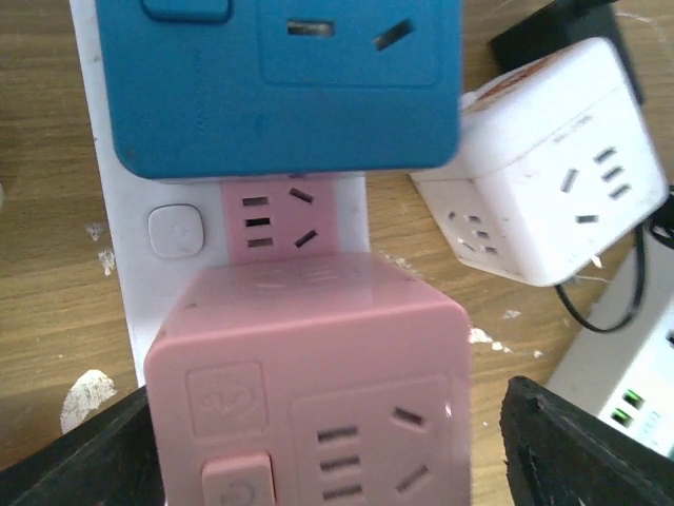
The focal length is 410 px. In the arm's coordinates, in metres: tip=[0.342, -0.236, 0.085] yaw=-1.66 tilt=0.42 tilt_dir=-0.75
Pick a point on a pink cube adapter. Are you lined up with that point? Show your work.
Pink cube adapter: pixel (305, 358)
Spot straight below the gripper: (338, 405)
Offset right in the image ~ -0.011 m
Offset up in the image ~ 0.019 m
Image right, in the arm's axes = (cos(yaw), sin(yaw)) = (cos(-1.66), sin(-1.66)) = (-0.089, -0.996)
Image up, in the arm's axes = (-sin(yaw), cos(yaw)) = (0.996, -0.089)
Move = offset right * image right + offset up * image up = -0.011 * (-0.089, -0.996) + 0.019 * (0.996, -0.089) = (0.020, 0.009) m
Target = tip + move = (0.342, -0.236) + (0.020, 0.009) = (0.362, -0.227) m
Length of the move = sqrt(0.020**2 + 0.009**2) = 0.022 m
Lined up (within 0.02 m)? 0.022 >= 0.02, so no
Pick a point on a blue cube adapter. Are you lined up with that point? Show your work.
Blue cube adapter: pixel (211, 95)
Spot straight below the gripper: (338, 405)
Offset right in the image ~ -0.025 m
Offset up in the image ~ 0.063 m
Image right, in the arm's axes = (cos(yaw), sin(yaw)) = (cos(-1.66), sin(-1.66)) = (-0.089, -0.996)
Image up, in the arm's axes = (-sin(yaw), cos(yaw)) = (0.996, -0.089)
Move = offset right * image right + offset up * image up = -0.025 * (-0.089, -0.996) + 0.063 * (0.996, -0.089) = (0.065, 0.019) m
Target = tip + move = (0.342, -0.236) + (0.065, 0.019) = (0.407, -0.217) m
Length of the move = sqrt(0.065**2 + 0.019**2) = 0.068 m
Lined up (within 0.02 m)? 0.068 >= 0.02, so no
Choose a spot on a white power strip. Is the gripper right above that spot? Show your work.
White power strip: pixel (160, 281)
Spot straight below the gripper: (338, 405)
Offset right in the image ~ -0.042 m
Offset up in the image ~ 0.024 m
Image right, in the arm's axes = (cos(yaw), sin(yaw)) = (cos(-1.66), sin(-1.66)) = (-0.089, -0.996)
Image up, in the arm's axes = (-sin(yaw), cos(yaw)) = (0.996, -0.089)
Move = offset right * image right + offset up * image up = -0.042 * (-0.089, -0.996) + 0.024 * (0.996, -0.089) = (0.028, 0.040) m
Target = tip + move = (0.342, -0.236) + (0.028, 0.040) = (0.370, -0.196) m
Length of the move = sqrt(0.028**2 + 0.040**2) = 0.049 m
Lined up (within 0.02 m)? 0.049 >= 0.02, so no
